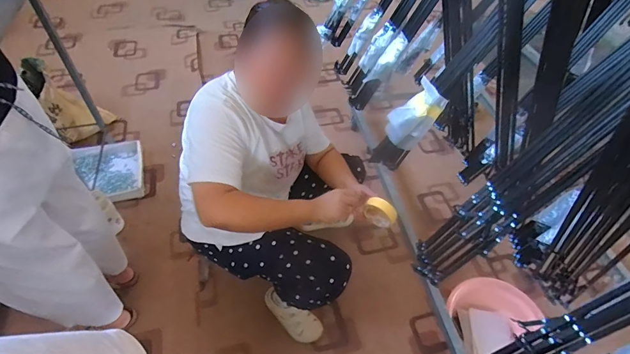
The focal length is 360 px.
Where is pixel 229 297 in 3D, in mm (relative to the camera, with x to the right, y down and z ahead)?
(-326, 461, 1379)

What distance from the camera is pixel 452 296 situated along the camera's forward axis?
134.9 cm

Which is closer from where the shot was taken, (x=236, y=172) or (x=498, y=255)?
(x=236, y=172)

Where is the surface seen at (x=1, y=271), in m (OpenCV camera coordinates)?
(-0.689, 0.209, 0.792)

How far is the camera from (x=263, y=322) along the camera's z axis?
133.2cm

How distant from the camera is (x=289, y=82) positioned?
3.075 ft

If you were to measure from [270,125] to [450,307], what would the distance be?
0.956 metres

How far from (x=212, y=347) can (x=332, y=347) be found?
433mm

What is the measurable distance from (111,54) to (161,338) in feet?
5.456

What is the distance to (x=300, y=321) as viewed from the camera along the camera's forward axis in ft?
4.218

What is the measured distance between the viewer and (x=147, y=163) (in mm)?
1745

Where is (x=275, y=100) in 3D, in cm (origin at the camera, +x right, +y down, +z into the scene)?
(-10.3, -20.1, 94.1)

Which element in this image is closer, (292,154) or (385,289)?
(292,154)

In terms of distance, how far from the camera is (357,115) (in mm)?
1914

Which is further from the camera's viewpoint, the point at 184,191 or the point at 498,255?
the point at 498,255

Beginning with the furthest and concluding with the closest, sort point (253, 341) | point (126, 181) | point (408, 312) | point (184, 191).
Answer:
1. point (126, 181)
2. point (408, 312)
3. point (253, 341)
4. point (184, 191)

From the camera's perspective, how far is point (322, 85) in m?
2.220

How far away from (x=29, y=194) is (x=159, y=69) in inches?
60.42

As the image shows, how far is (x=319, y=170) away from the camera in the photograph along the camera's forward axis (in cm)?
119.8

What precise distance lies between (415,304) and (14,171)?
1370mm

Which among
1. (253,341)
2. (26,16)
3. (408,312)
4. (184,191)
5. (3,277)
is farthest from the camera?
(26,16)

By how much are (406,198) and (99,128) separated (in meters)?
1.521

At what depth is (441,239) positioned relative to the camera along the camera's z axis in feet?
2.788
